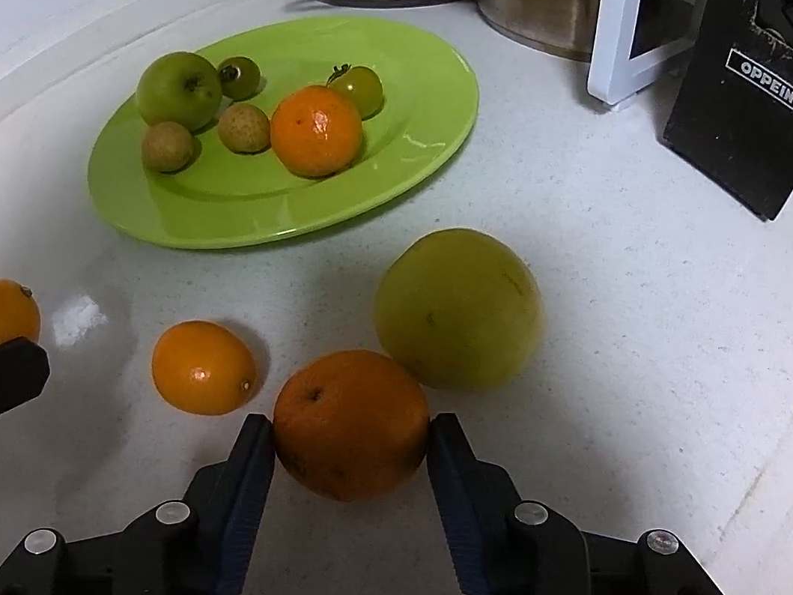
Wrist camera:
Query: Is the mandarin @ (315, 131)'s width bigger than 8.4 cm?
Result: No
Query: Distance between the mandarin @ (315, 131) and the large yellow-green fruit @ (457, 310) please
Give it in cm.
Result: 11.0
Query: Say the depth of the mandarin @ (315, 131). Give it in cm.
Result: 18.5
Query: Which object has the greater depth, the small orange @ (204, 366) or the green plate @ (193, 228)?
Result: green plate
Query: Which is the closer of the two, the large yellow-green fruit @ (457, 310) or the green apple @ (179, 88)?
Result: large yellow-green fruit
